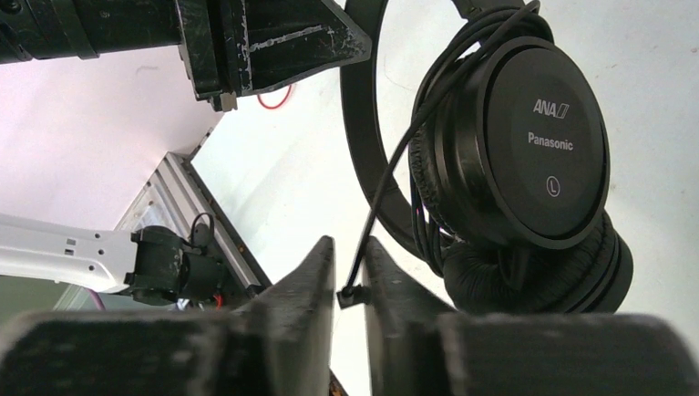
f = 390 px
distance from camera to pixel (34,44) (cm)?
13.9 centimetres.
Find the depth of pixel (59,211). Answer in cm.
69.4 centimetres.
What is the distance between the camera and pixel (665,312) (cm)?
29.4 centimetres.
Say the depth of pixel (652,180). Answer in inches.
12.7 inches.
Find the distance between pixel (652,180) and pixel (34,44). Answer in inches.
16.2 inches.
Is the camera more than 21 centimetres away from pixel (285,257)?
Yes.
